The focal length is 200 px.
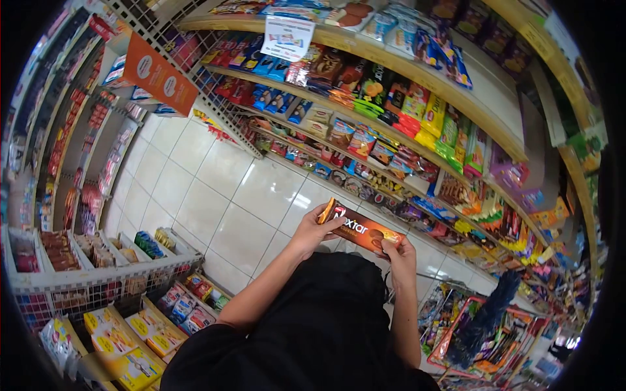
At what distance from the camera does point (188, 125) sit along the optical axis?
4.731 feet

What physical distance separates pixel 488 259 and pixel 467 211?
2.402ft

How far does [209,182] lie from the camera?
53.63 inches

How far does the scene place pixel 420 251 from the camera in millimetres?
1180

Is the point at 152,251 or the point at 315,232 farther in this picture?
the point at 152,251

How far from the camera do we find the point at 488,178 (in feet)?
1.073

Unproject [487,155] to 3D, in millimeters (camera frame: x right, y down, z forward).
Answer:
(454, -101, 344)

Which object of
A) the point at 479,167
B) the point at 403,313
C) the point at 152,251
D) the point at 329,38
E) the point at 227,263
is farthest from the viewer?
the point at 227,263

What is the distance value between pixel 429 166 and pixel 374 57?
515 mm

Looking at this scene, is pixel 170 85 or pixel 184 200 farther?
pixel 184 200

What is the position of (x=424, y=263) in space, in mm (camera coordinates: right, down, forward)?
(823, 475, 1172)

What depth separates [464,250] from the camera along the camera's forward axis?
92.4cm

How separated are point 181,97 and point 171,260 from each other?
3.176 feet

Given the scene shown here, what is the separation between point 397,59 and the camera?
24.6 centimetres

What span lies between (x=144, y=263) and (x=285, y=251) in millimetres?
907

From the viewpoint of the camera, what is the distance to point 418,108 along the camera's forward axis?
0.369m

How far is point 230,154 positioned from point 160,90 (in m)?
1.065

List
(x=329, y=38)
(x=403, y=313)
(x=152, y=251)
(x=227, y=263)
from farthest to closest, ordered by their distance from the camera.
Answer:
(x=227, y=263), (x=152, y=251), (x=403, y=313), (x=329, y=38)

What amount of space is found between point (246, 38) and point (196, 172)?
1.134 metres

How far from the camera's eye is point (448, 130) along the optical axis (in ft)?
1.218

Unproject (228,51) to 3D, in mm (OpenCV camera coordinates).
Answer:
(-251, -467, 493)

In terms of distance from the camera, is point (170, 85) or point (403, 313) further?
point (170, 85)

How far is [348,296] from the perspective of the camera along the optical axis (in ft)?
1.268
